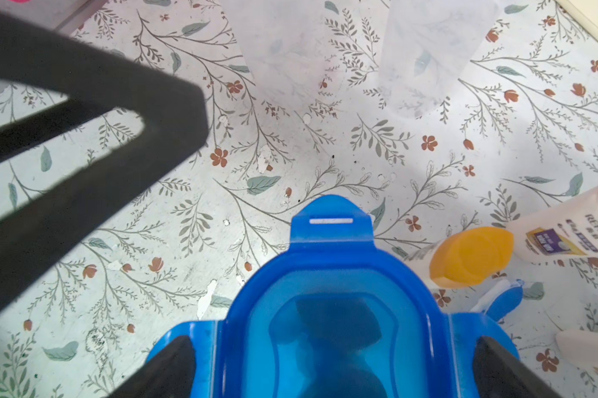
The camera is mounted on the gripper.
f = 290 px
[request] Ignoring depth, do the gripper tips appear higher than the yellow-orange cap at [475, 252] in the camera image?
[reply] No.
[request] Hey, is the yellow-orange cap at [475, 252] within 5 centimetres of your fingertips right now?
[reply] No.
